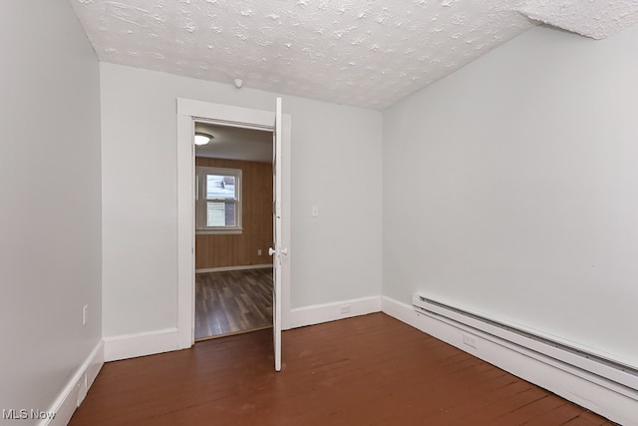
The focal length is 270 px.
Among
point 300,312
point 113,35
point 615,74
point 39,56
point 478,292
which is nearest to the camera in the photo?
point 39,56

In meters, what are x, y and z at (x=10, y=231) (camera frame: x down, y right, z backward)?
(0.07, -1.18, -1.02)

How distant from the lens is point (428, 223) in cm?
262

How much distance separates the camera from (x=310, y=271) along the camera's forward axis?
9.35 ft

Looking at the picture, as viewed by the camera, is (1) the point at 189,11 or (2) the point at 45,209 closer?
(2) the point at 45,209

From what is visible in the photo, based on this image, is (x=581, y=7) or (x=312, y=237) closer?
(x=581, y=7)

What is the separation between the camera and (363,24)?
169 cm

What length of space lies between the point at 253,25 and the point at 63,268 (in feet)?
5.92

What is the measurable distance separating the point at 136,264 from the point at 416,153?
2784 mm

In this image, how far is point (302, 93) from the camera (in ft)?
8.86

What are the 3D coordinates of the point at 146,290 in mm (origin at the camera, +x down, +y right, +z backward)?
(650, -1445, -2219)

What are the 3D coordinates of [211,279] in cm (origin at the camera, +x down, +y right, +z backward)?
(126, -202, -502)

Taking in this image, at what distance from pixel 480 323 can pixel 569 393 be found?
579 millimetres

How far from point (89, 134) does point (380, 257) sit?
2922 mm

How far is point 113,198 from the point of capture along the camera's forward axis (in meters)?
2.12

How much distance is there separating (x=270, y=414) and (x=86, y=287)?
145cm

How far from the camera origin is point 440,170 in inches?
98.4

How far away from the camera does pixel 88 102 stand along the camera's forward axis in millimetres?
1831

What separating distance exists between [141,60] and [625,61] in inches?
124

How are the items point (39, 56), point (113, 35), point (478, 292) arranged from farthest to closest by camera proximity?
point (478, 292), point (113, 35), point (39, 56)

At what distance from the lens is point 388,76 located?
2.36m

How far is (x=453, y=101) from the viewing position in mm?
2357
